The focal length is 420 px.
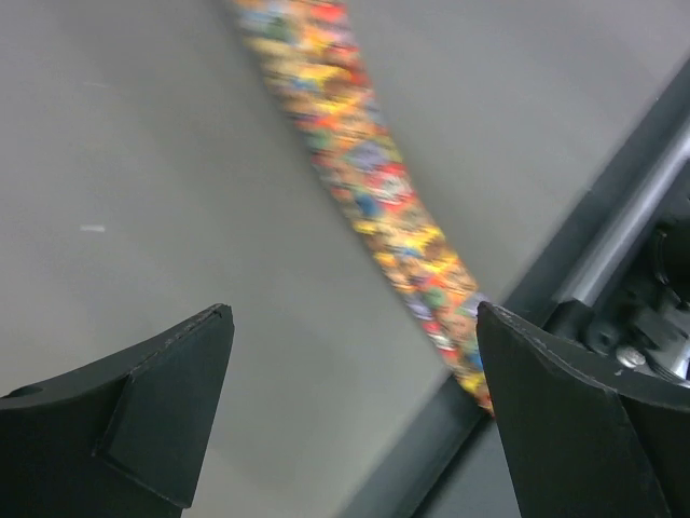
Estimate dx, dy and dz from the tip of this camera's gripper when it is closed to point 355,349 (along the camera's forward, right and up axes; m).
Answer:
(0.090, 0.006, -0.031)

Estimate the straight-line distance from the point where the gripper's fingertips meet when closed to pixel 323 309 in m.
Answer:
0.091

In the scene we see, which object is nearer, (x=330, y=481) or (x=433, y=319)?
(x=330, y=481)

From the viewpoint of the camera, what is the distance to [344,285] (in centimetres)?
24.4

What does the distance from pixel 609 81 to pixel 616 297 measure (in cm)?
17.5

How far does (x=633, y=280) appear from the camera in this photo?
27.3 centimetres

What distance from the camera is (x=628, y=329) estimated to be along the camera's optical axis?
10.43 inches

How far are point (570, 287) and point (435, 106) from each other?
0.488ft

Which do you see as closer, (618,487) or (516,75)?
(618,487)

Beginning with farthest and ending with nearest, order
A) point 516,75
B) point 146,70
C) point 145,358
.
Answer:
1. point 516,75
2. point 146,70
3. point 145,358

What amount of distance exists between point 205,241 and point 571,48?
1.011 ft

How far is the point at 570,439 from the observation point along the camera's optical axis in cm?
8.4

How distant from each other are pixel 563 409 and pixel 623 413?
0.068ft

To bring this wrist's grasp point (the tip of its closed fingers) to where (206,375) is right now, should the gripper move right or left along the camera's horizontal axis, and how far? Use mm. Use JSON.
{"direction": "left", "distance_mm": 41}

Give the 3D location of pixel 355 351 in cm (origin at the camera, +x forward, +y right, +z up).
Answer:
(23.9, 0.7, -5.1)

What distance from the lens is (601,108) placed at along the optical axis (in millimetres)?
316

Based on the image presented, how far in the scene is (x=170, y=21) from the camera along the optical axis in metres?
0.244

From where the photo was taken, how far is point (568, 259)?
28.5cm

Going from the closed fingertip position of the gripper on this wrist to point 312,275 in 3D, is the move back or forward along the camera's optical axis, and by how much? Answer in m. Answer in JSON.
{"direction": "forward", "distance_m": 0.091}

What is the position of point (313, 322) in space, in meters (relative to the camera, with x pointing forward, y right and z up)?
(0.236, -0.017, -0.034)

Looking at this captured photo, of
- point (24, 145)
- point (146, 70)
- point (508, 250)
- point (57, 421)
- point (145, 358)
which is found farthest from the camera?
point (508, 250)

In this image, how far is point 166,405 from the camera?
10.1 cm

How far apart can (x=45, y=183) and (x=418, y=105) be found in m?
0.220

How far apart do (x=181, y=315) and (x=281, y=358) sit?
5.7cm

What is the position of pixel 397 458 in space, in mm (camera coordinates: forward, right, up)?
(236, 31, -110)

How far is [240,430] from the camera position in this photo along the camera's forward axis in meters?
0.218

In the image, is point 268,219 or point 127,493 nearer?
point 127,493
